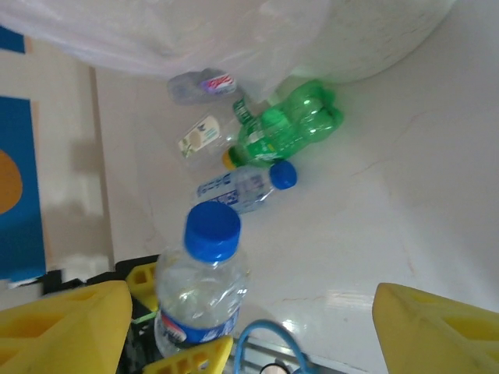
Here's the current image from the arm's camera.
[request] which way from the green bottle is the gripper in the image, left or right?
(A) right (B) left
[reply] B
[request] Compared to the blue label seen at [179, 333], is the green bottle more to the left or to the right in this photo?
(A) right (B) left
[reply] A
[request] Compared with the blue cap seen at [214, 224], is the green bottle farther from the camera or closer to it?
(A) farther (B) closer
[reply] A
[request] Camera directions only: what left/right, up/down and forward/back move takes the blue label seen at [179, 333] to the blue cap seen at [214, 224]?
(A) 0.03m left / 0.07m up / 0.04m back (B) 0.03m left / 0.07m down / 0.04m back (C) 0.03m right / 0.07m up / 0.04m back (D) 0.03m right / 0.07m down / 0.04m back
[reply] C
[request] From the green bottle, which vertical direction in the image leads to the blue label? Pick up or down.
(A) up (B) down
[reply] B
